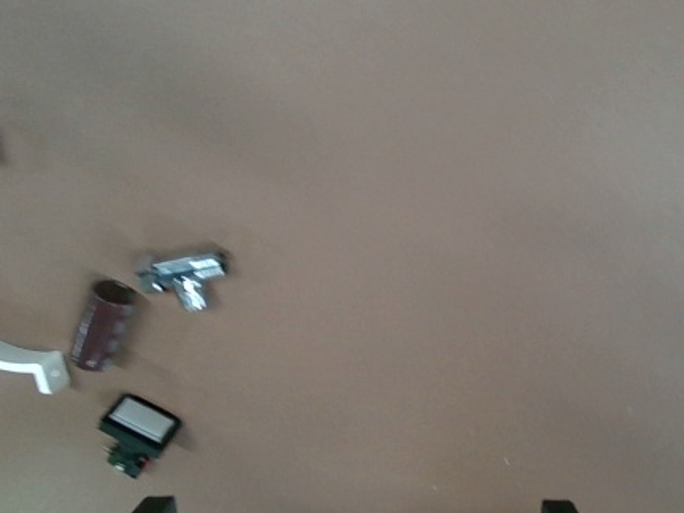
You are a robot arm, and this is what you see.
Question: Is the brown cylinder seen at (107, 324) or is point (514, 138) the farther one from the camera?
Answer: The brown cylinder seen at (107, 324).

